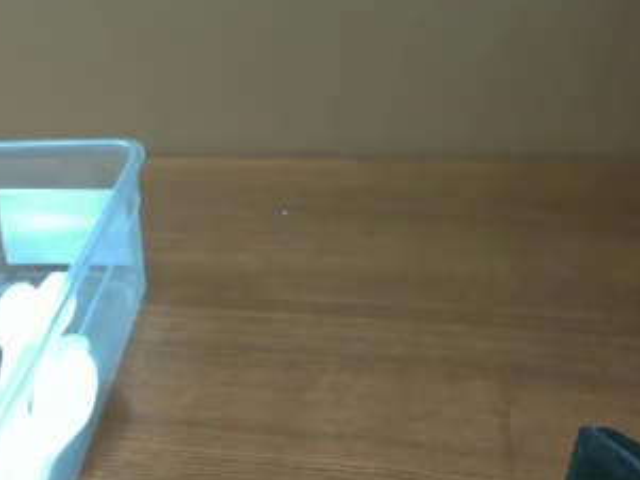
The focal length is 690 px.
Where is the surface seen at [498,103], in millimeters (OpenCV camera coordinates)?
(151, -119, 611)

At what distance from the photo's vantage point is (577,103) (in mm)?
609

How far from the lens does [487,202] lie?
1.839 feet

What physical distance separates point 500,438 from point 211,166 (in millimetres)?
363

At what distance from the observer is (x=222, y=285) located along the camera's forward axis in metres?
0.46

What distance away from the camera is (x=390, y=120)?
24.51 inches

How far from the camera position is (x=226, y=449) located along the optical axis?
338 millimetres

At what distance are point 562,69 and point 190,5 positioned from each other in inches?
12.42

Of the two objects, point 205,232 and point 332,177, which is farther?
point 332,177

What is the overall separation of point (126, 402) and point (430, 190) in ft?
1.04

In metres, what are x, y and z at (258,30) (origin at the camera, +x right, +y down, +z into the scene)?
(-0.053, -0.179, 0.579)

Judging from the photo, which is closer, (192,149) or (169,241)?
(169,241)

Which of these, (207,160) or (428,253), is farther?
(207,160)

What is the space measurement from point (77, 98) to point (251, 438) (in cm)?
40.7

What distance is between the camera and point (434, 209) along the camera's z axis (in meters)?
0.55

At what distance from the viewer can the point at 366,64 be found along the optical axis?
23.41 inches

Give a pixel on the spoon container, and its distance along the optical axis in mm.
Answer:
(115,283), 379 mm

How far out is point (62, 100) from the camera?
62.1cm
